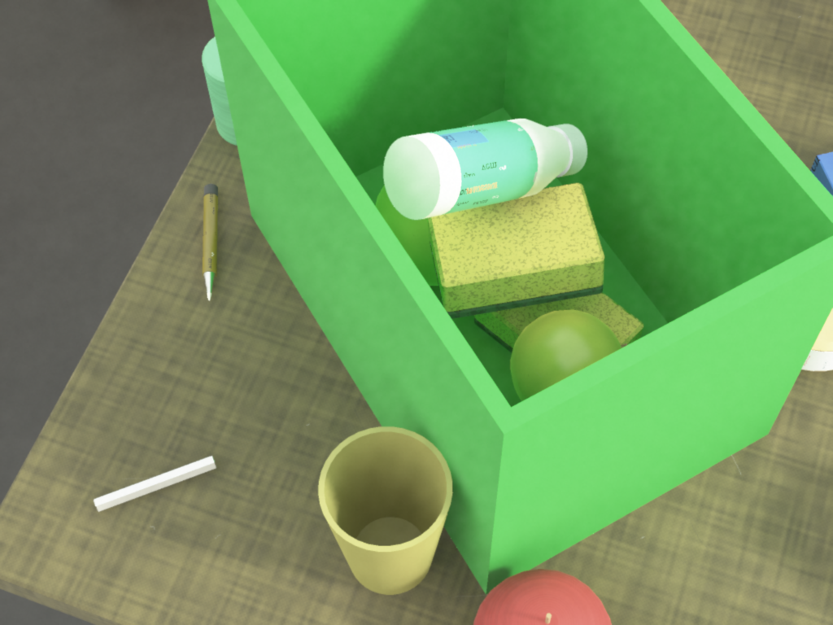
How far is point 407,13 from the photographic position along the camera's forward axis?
32.16 inches

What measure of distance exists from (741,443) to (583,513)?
0.402 feet

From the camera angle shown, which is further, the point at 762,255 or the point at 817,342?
the point at 817,342

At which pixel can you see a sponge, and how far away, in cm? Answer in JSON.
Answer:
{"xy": [517, 252], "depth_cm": 77.1}

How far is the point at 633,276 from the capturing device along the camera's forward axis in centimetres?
88.4

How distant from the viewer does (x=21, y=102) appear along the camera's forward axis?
6.710 feet

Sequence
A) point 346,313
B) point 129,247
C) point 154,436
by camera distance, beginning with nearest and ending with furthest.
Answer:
1. point 346,313
2. point 154,436
3. point 129,247

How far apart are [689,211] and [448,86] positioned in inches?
8.05

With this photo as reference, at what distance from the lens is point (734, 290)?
0.628 metres

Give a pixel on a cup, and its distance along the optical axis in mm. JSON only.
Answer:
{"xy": [386, 505], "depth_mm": 793}

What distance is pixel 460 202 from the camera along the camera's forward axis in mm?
733

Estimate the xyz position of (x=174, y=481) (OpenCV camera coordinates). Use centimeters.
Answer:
(-14.4, 10.0, 81.6)

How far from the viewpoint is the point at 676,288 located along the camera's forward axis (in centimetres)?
83.4

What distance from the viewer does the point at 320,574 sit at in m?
0.792

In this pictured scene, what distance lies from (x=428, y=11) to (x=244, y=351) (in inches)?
9.38

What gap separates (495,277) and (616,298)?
0.142 meters

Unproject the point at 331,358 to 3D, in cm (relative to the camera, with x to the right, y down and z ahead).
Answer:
(-5.3, 2.9, 86.1)

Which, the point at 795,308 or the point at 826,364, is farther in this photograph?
the point at 826,364

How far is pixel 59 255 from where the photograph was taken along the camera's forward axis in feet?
6.273
